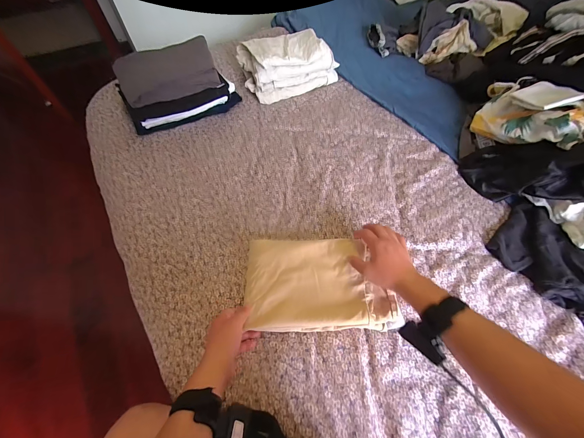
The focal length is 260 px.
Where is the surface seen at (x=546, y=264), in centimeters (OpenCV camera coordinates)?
(50.8, 9.2, 52.2)

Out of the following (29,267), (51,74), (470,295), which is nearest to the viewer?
(470,295)

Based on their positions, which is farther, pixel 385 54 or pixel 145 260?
pixel 385 54

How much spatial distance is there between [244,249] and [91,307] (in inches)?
31.63

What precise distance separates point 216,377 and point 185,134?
2.073 ft

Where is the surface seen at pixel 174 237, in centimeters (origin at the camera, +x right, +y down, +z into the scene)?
(-26.0, 4.0, 57.8)

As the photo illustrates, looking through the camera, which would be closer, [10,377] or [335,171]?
[335,171]

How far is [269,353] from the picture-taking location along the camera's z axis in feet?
1.554

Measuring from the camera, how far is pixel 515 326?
0.490 meters

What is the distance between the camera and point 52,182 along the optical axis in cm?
134.4

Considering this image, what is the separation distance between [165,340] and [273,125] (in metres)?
0.602

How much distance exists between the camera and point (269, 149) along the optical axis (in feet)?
2.349

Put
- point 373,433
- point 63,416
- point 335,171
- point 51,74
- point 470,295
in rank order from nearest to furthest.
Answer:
point 373,433, point 470,295, point 335,171, point 63,416, point 51,74

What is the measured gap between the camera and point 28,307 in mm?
1035

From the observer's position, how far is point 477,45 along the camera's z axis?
2.729 ft

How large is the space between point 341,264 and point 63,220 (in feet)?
4.368

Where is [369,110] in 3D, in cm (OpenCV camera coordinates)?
(23.9, -33.5, 80.2)

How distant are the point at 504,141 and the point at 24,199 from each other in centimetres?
192.8

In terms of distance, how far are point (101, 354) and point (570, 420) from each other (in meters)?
1.156

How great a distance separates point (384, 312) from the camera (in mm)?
483

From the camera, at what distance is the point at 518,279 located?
539 mm

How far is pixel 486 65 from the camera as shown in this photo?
757 mm

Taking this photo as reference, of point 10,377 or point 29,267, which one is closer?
point 10,377
